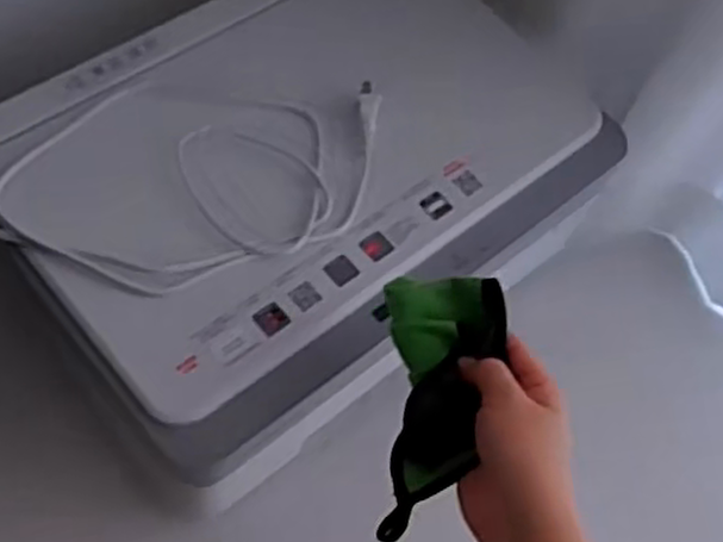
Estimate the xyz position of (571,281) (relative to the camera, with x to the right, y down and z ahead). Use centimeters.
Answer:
(23.4, 1.2, 97.7)

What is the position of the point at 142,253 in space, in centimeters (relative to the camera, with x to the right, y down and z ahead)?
(-15.1, -1.2, 60.2)

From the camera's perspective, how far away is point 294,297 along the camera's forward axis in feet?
1.980

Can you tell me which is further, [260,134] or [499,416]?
[260,134]

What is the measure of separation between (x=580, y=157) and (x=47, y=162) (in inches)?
16.18

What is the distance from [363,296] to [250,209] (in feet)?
0.337

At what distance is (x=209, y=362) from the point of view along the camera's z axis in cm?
57.2

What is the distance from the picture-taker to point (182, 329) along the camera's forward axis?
22.87 inches

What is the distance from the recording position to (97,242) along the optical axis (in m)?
0.599

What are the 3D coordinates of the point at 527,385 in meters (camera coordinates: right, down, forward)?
(0.095, 0.066, 0.501)

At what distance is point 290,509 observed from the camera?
0.693 m

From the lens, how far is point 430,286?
1.726 ft

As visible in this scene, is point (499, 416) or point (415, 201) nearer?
point (499, 416)

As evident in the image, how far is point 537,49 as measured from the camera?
77.2cm

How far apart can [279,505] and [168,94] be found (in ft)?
1.090

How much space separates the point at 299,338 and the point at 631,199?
401 millimetres

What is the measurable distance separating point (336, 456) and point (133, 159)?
0.281 metres

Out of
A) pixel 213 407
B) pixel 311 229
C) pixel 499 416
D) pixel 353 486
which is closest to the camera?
pixel 499 416

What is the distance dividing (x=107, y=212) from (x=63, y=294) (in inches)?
2.65

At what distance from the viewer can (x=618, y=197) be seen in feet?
2.704

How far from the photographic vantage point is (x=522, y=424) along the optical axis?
1.535ft

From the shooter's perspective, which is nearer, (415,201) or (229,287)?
(229,287)

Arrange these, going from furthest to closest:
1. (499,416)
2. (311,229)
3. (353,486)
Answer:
(353,486) > (311,229) > (499,416)
